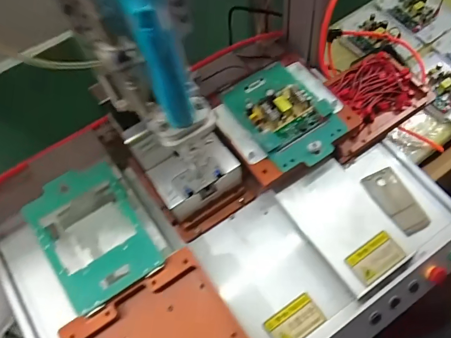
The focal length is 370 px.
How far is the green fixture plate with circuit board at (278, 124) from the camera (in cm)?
59.4
